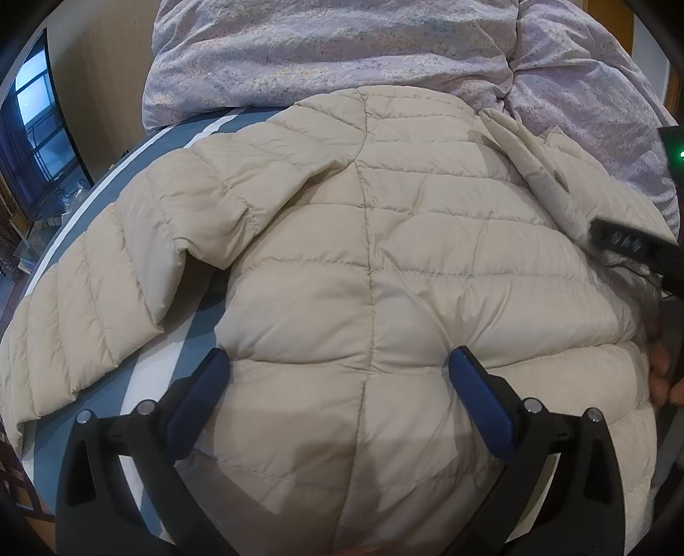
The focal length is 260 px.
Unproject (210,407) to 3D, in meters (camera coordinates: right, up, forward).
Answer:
(-0.048, -0.047, 0.080)

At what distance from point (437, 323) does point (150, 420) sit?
0.11 metres

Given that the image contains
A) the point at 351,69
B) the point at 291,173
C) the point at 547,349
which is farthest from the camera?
the point at 351,69

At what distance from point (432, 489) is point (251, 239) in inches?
5.23

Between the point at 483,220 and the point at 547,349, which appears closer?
the point at 547,349

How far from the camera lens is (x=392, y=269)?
11.5 centimetres

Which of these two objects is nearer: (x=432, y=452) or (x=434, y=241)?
(x=432, y=452)

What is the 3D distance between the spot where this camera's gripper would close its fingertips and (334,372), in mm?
40

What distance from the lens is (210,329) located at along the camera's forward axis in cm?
12.4

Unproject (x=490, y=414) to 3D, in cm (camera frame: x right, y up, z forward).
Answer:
(4.9, -4.4, 6.8)

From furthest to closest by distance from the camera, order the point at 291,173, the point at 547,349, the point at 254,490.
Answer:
the point at 291,173 → the point at 547,349 → the point at 254,490

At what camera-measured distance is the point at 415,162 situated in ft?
0.56

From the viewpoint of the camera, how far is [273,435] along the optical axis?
7.8 cm

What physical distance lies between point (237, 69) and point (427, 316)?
0.41m

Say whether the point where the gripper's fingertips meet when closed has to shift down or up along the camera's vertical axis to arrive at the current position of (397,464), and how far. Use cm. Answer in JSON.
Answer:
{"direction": "down", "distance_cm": 2.7}

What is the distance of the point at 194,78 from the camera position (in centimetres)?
26.6

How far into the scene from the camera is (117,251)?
13.2cm

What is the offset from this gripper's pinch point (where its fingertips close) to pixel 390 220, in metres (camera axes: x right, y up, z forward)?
(0.026, 0.066, 0.003)

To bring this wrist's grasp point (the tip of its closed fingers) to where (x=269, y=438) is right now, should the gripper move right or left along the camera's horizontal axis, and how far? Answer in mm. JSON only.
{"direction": "left", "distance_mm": 25}

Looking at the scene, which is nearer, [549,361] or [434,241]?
[549,361]

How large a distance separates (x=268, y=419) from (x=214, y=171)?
0.495 feet

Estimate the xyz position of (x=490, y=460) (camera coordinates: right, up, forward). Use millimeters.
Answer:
(55, -67, 69)

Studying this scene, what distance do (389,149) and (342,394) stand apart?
17.4 cm

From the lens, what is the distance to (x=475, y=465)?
69mm

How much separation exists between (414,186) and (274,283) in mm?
105

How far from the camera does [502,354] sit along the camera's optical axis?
0.299ft

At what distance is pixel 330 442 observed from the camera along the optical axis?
0.252 ft
